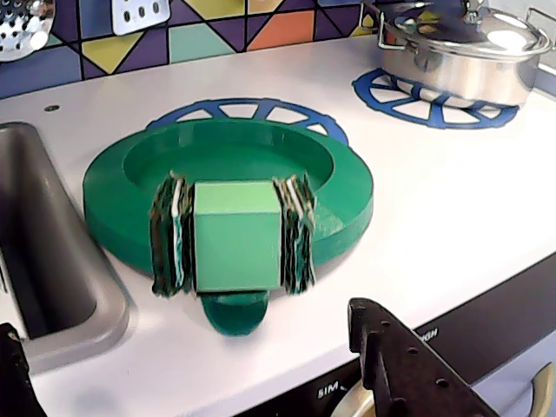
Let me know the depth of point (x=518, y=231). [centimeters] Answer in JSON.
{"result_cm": 21.8}

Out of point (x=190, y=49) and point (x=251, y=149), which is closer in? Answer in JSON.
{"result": "point (x=251, y=149)"}

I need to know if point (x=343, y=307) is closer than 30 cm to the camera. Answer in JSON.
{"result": true}

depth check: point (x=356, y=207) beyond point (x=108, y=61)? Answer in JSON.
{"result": false}

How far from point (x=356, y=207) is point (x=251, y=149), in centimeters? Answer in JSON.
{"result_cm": 7.5}

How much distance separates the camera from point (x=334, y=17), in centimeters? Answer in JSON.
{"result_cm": 43.4}

